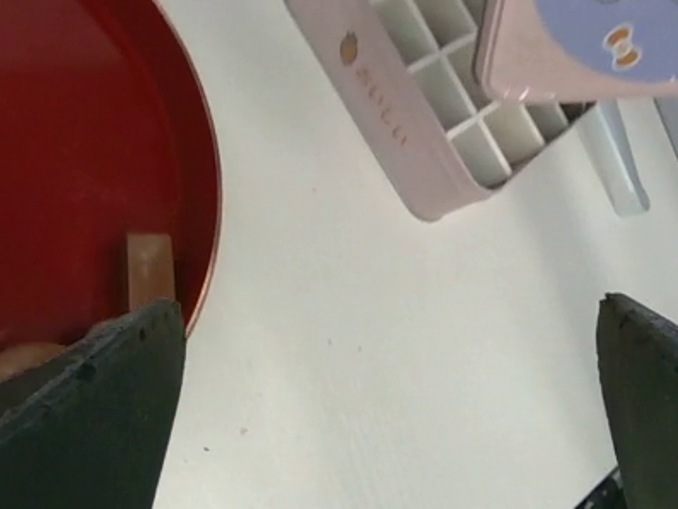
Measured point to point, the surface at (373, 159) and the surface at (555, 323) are 187 mm apart.
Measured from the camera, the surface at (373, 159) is 463 mm away.
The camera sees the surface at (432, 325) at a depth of 458 mm.
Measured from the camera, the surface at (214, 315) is 373 mm away.
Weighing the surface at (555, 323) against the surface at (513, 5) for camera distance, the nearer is the surface at (513, 5).
